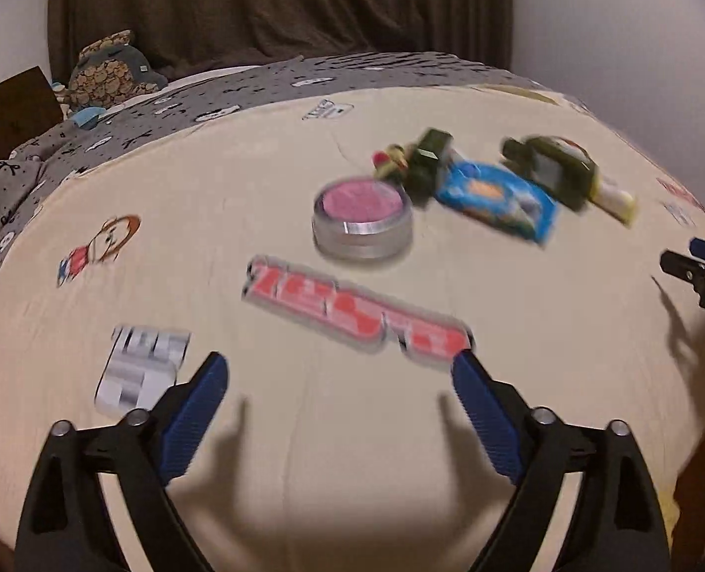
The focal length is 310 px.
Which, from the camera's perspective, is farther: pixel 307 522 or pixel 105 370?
pixel 105 370

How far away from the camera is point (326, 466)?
4.56 inches

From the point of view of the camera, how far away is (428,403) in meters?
0.133

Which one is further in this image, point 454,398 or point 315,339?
point 315,339

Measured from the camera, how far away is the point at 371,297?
0.176 meters

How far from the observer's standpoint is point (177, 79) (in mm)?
1058

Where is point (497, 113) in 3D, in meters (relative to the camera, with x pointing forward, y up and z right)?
(0.400, 0.279, 0.241)

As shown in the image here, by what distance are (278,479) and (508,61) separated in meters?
2.073

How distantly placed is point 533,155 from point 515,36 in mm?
1863

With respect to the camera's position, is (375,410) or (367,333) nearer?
(375,410)

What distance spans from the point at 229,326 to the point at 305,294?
0.049 metres

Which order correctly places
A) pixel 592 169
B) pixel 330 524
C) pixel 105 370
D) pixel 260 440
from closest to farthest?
1. pixel 330 524
2. pixel 260 440
3. pixel 105 370
4. pixel 592 169

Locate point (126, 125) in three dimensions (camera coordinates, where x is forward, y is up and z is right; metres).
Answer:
(0.582, 0.437, -0.625)

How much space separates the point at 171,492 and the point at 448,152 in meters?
0.302

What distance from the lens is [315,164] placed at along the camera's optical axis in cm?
28.8

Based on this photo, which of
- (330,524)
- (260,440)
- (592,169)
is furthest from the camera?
(592,169)

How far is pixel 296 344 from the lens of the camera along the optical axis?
15.7 cm

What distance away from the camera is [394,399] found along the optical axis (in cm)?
13.6

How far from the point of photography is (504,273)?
0.183m

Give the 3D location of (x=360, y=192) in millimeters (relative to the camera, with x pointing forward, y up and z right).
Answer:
(200, 63, 5)

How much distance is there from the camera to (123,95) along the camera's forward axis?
927 mm

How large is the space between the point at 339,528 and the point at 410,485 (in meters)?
0.036

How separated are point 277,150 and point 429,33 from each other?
5.018 ft
